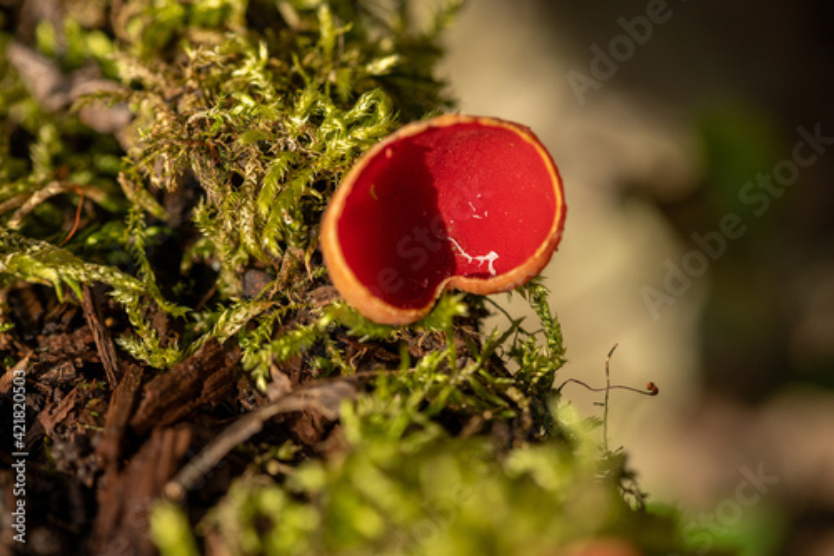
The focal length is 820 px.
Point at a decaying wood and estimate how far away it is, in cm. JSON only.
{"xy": [256, 423], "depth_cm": 10.4}
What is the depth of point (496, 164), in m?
0.12
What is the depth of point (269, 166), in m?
0.12
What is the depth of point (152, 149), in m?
0.13
